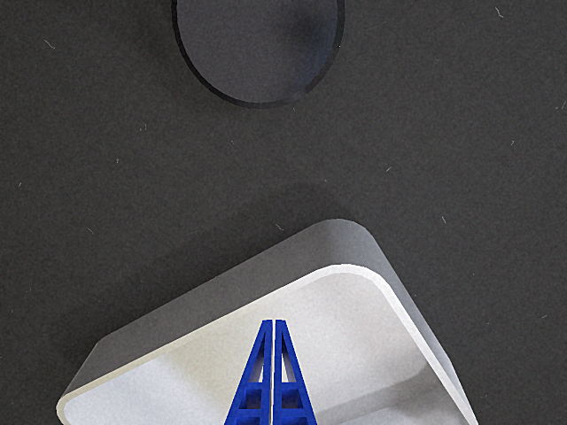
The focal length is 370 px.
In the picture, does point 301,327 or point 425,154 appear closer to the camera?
point 425,154

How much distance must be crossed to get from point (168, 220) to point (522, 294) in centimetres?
27.3

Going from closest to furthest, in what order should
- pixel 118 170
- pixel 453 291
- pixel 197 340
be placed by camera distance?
pixel 118 170 < pixel 453 291 < pixel 197 340

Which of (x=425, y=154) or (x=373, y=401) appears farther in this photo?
(x=373, y=401)

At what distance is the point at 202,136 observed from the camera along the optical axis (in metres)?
0.238

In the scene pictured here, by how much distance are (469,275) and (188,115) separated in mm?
232

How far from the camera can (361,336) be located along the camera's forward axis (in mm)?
304

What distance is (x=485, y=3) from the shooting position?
198mm

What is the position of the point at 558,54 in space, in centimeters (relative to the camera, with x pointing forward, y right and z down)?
(20.7, 15.5, -8.9)

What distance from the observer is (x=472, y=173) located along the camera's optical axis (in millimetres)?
240

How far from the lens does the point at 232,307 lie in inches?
9.20

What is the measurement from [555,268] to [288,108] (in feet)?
0.746

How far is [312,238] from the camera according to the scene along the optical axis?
24.7cm

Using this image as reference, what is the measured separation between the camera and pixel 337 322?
0.299 metres

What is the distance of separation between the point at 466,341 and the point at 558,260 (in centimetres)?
9.4

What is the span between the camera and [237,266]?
0.916ft

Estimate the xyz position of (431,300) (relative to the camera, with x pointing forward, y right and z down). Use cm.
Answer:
(28.8, 11.6, 6.9)
